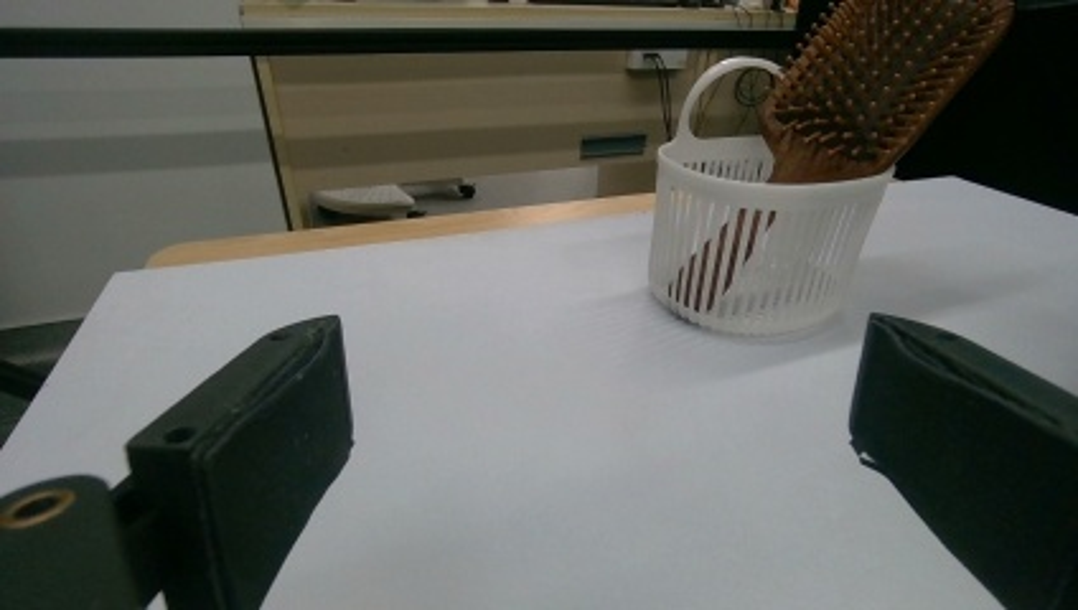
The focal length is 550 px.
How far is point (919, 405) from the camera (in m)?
0.079
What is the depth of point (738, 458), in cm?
24.1
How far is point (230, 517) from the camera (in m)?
0.061
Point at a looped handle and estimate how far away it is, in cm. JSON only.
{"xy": [730, 64], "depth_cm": 32.5}
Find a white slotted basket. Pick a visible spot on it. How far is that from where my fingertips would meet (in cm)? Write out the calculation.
Where the fingertips would meet: pixel (586, 341), depth ≈ 11.4 cm
White slotted basket: pixel (758, 242), depth ≈ 29.1 cm
Forward = object depth − fingertip depth = 29.1 − 11.4 = 17.7 cm
Right of the fingertips ≈ 10.6 cm
Down from the fingertips ≈ -4.1 cm
Distance = √(forward² + right² + down²) = √(17.7² + 10.6² + (-4.1)²) = 21.0 cm
